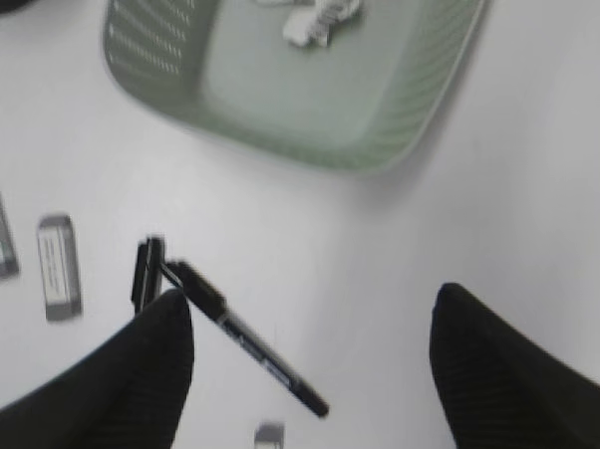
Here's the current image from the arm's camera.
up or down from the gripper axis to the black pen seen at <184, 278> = down
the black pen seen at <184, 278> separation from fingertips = 7 inches
